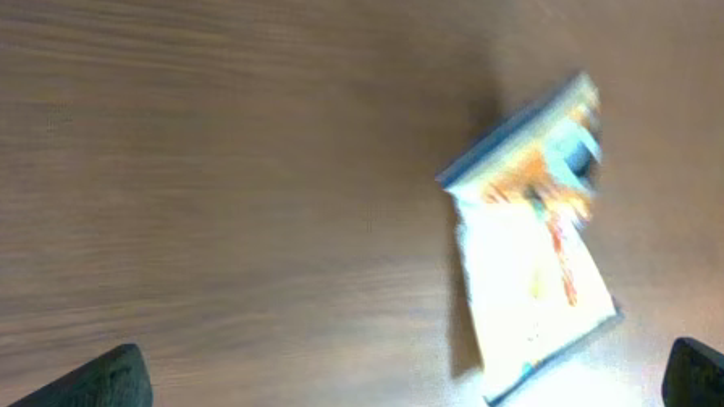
Seen from the camera, the point at column 681, row 304 lies at a depth of 464 millimetres.
The point at column 189, row 163 lies at roughly 317 millimetres from the camera.
The camera's distance to the point at column 679, row 107 is greater than its distance to the point at column 346, row 207 by 105 millimetres.
